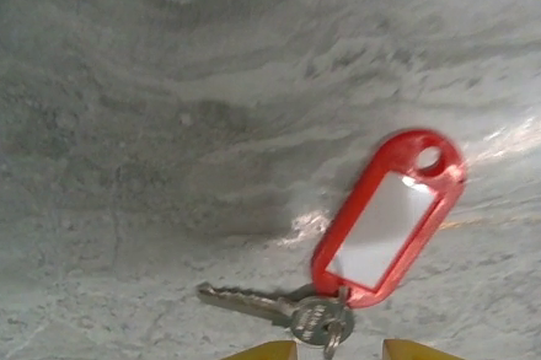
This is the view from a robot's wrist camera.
**Question:** depth from camera for the red plastic key tag
**Answer:** 11.0 cm.

**Question:** If you measured the red plastic key tag with a tape, what would you get along its longest side?
**Answer:** 4.3 cm or so.

